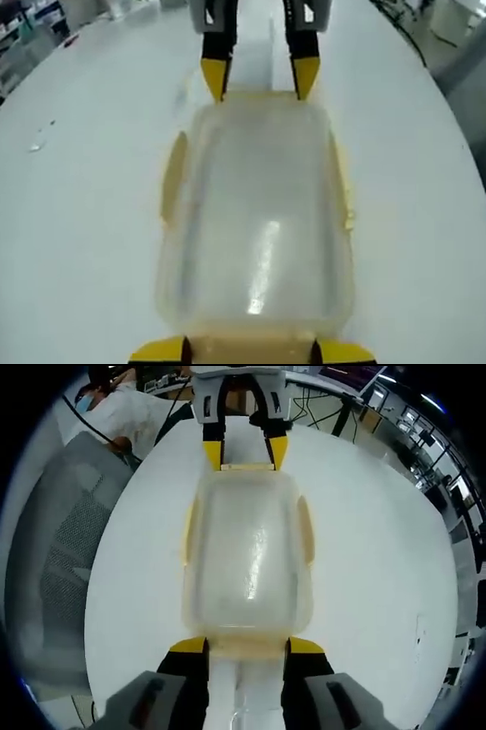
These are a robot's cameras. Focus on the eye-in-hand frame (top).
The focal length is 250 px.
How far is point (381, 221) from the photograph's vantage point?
0.170 m

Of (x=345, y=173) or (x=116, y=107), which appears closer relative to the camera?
(x=345, y=173)

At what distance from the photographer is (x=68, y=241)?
19.1 cm

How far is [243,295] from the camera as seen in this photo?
124 mm

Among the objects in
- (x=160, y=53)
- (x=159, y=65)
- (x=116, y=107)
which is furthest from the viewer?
(x=160, y=53)

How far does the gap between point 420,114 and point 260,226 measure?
245 mm

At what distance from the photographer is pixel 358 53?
32.2 cm

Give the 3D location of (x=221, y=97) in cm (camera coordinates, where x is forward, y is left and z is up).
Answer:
(20.8, 1.8, 7.3)

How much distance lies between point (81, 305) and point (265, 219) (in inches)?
6.50

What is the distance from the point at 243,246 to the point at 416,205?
5.92 inches

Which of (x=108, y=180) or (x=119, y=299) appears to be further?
(x=108, y=180)

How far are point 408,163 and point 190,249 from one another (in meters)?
0.202

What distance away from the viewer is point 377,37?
0.369m

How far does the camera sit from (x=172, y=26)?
0.473m

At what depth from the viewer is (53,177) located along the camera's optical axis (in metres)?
0.244

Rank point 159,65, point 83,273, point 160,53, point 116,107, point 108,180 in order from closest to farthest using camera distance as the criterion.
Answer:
point 83,273, point 108,180, point 116,107, point 159,65, point 160,53

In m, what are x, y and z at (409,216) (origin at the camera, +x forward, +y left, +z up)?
(0.169, -0.134, -0.023)

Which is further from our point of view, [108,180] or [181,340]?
[108,180]

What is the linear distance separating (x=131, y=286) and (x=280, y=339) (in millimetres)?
121

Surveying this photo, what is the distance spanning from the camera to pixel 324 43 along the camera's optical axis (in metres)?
0.341

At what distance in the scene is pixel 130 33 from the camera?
51.0 centimetres

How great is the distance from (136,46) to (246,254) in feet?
1.608

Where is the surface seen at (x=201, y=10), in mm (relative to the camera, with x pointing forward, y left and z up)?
(154, 31, 129)
